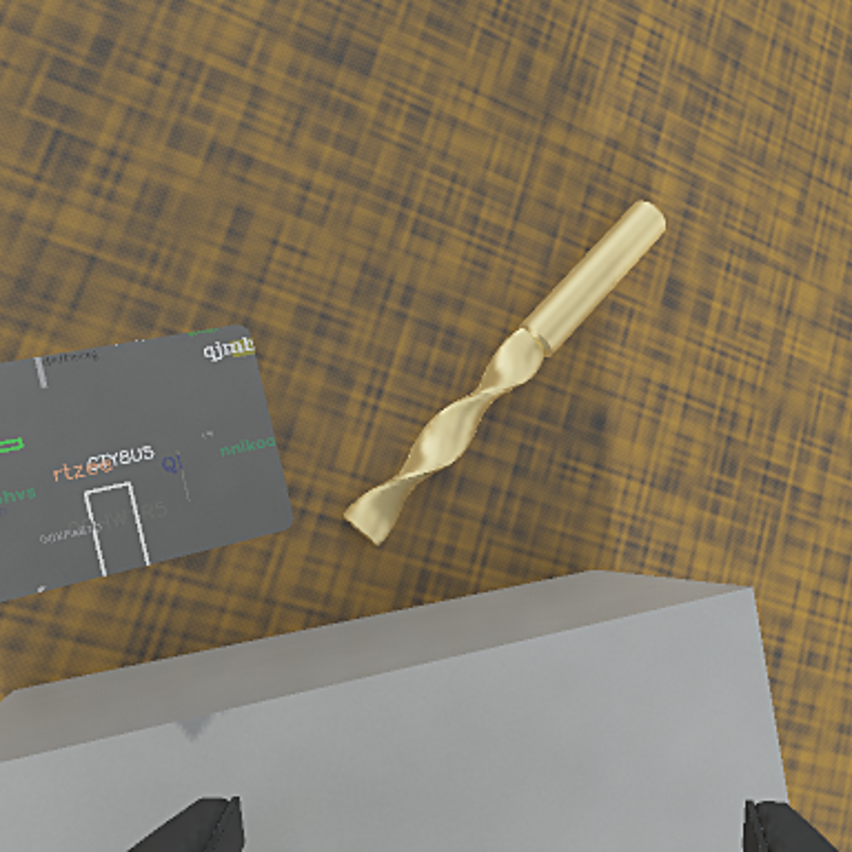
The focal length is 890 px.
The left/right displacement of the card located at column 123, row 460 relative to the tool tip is 95 millimetres left.
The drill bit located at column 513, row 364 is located 134 millimetres from the end effector's fingertips.
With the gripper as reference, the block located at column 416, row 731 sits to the left.
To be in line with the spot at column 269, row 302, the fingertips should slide 65 millimetres left.
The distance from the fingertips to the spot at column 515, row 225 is 172 millimetres.
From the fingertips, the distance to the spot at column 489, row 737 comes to 25 millimetres.
